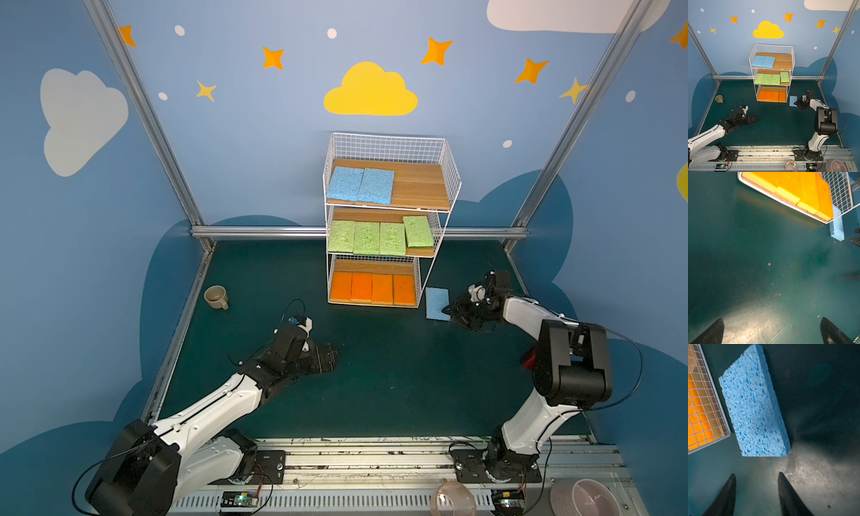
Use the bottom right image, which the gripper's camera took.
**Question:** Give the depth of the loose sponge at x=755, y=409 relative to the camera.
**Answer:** Somewhere near 11.2 cm.

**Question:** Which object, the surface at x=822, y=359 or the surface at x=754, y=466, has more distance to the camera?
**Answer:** The surface at x=754, y=466 sits farther back.

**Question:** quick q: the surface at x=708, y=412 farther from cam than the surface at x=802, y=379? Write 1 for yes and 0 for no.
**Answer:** 1

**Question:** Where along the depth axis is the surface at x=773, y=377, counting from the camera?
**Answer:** Looks like 10.8 cm.

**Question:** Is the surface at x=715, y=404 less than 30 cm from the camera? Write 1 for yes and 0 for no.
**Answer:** 1

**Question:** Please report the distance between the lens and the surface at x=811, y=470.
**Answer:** Maybe 12.1 cm.

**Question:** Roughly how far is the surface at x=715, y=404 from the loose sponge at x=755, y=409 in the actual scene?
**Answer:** Around 9.1 cm.

